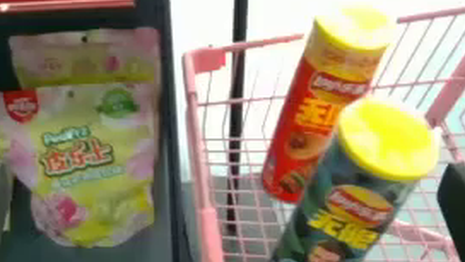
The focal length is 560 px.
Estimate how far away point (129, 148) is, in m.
0.604
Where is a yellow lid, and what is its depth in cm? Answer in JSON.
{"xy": [383, 134], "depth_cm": 36.8}
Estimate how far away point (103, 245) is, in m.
0.689
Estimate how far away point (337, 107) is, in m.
0.513
